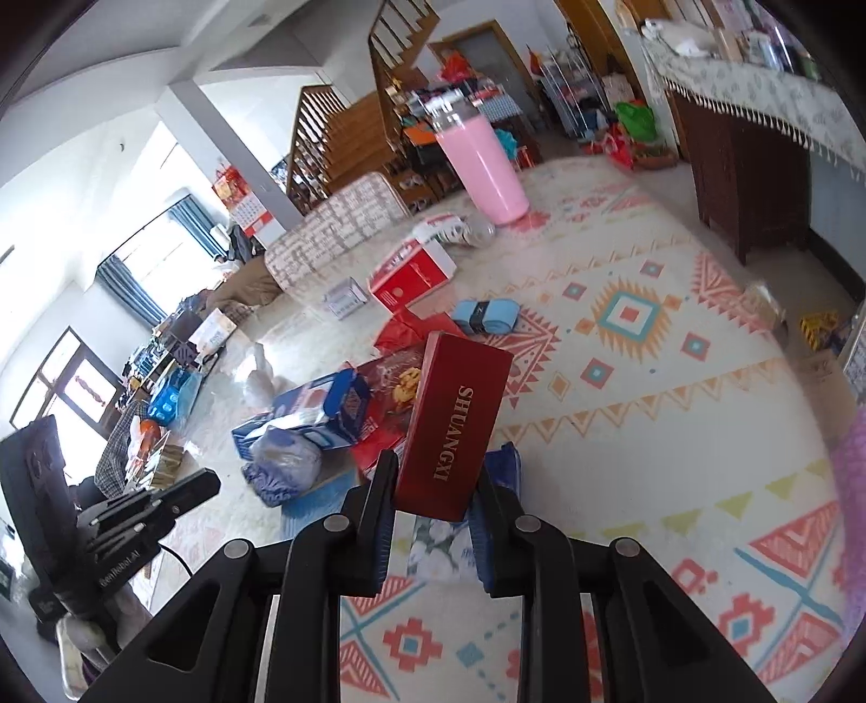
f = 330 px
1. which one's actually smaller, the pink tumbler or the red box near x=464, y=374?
the red box
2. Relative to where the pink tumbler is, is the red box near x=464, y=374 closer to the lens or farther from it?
closer
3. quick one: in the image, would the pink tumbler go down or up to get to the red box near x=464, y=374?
down
